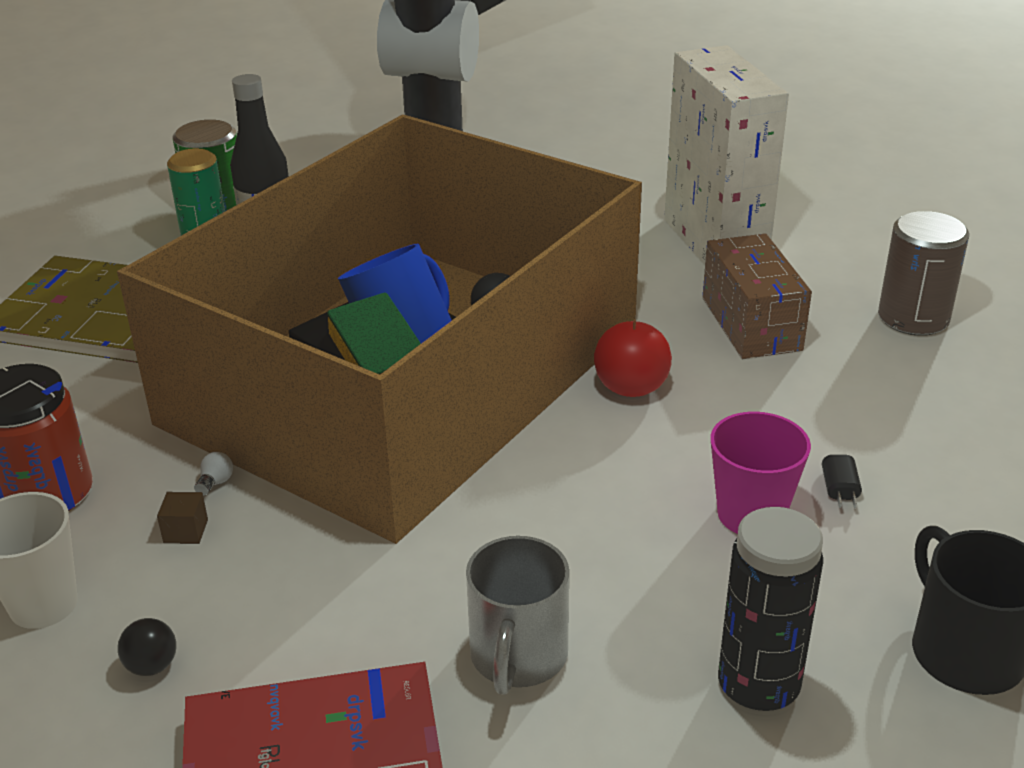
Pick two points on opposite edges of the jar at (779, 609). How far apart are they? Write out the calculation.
Actual size: about 5.9 cm
Edge pixels: (726, 603), (813, 614)
Size in the image = sqrt((813 - 726)^2 + (614 - 603)^2) = 88 px
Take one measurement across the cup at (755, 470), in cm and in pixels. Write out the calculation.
Actual size: about 7.2 cm
Edge pixels: (714, 475), (804, 466)
Size in the image = sqrt((804 - 714)^2 + (475 - 466)^2) = 90 px
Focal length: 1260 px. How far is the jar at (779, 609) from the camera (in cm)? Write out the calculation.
Distance from the camera = focal length * actual size / size in the image = 1260 * 5.9 / 88 = 84.5 cm
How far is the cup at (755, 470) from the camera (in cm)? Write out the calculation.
Distance from the camera = focal length * actual size / size in the image = 1260 * 7.2 / 90 = 100.8 cm
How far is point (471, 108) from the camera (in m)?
1.803
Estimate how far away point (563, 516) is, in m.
1.091
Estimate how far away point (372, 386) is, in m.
0.976
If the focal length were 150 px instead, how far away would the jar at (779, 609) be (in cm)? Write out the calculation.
Distance from the camera = focal length * actual size / size in the image = 150 * 5.9 / 88 = 10.1 cm
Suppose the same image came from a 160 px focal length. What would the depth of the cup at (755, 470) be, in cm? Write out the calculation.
Distance from the camera = focal length * actual size / size in the image = 160 * 7.2 / 90 = 12.8 cm
